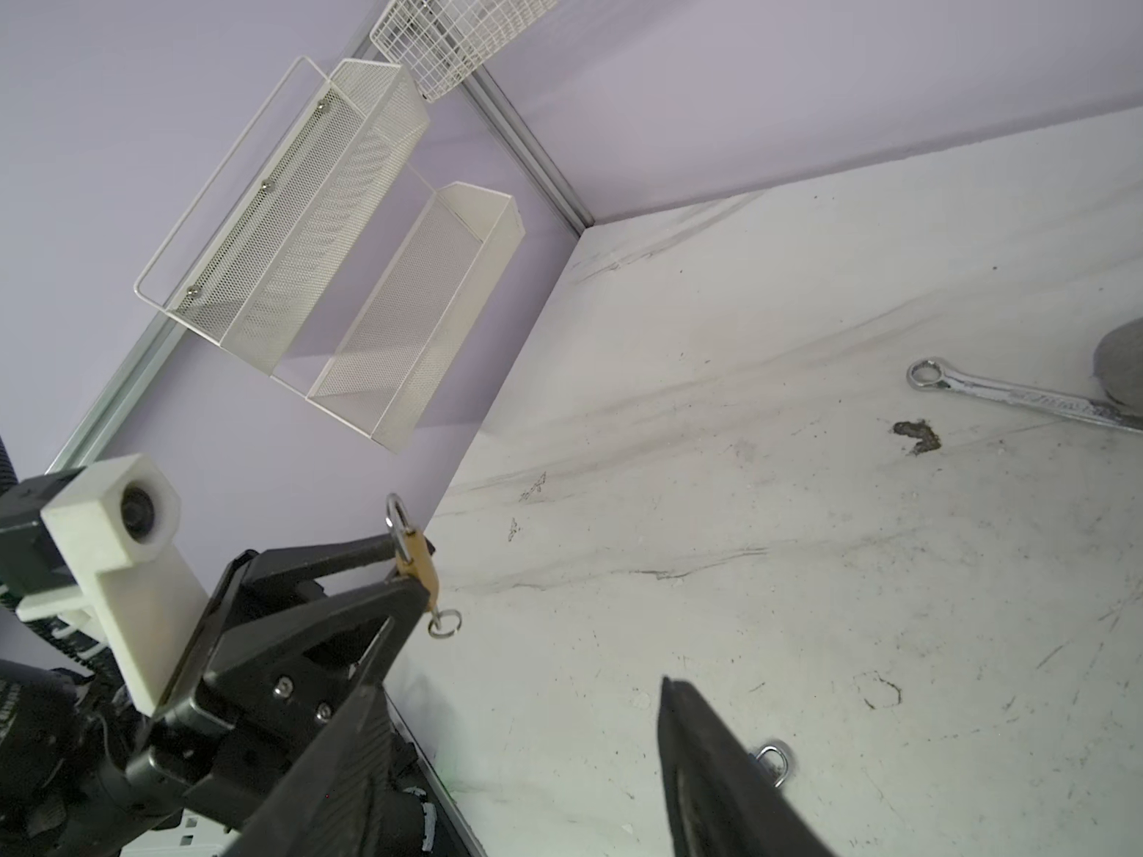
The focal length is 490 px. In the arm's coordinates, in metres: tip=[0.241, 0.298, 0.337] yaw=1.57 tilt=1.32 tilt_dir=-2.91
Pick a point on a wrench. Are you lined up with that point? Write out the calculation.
Wrench: at (933, 374)
Spot straight below the gripper: (902, 847)
Gap right in the image ≈ 0.144 m
Gap up in the image ≈ 0.248 m
Image right, in the arm's axes = (cos(yaw), sin(yaw)) = (cos(1.57), sin(1.57)) = (0.001, 1.000)
Image up, in the arm's axes = (-sin(yaw), cos(yaw)) = (-1.000, 0.001)
Move = gap right · image right + gap up · image up = 0.144 · (0.001, 1.000) + 0.248 · (-1.000, 0.001) = (-0.248, 0.144) m
Target = tip + move = (0.241, 0.298) + (-0.248, 0.144) = (-0.007, 0.442) m
Distance to move = √((-0.248)² + 0.144²) = 0.287 m
Lined up (within 0.02 m)? 0.287 ≥ 0.02, so no
